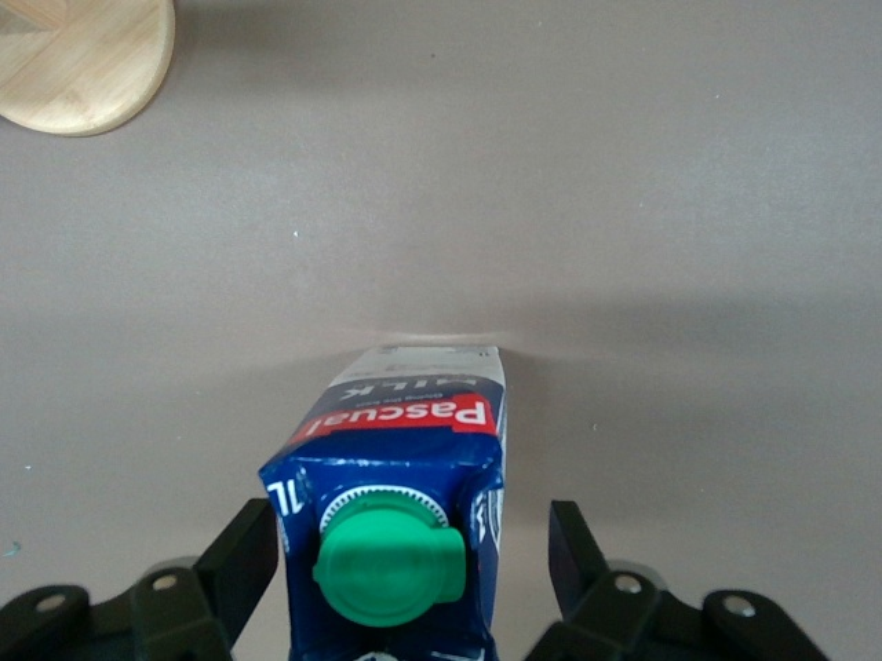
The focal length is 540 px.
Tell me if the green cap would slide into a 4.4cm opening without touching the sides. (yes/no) Yes
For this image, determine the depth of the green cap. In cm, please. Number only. 12.4
